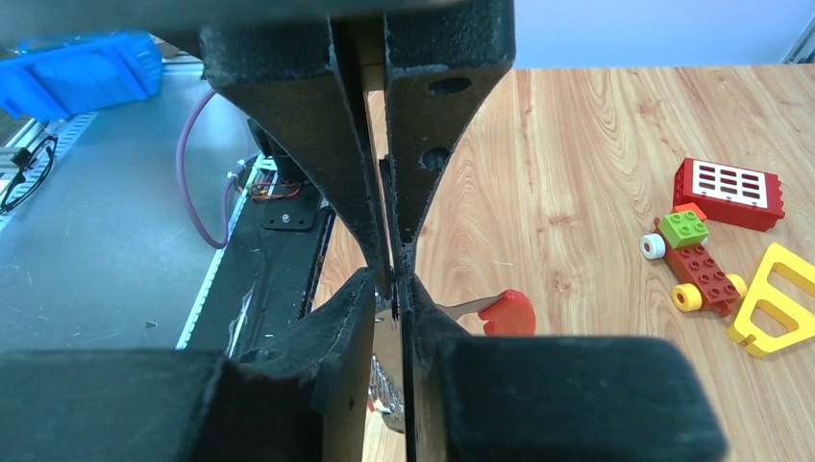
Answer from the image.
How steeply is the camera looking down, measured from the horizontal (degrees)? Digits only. 54
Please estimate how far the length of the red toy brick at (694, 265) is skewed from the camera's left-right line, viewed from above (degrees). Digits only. 78
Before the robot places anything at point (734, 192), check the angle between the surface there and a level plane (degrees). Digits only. 2
